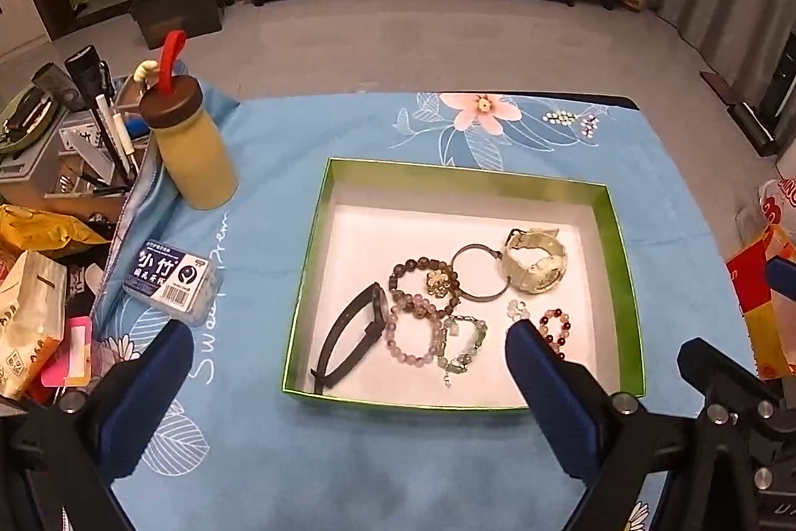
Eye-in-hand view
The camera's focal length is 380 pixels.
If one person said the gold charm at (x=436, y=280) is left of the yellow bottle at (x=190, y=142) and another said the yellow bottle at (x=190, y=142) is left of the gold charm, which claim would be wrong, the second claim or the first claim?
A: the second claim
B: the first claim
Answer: B
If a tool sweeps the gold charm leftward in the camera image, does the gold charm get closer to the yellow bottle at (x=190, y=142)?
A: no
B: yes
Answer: B
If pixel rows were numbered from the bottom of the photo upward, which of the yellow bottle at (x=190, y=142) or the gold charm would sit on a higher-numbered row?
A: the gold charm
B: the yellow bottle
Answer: B
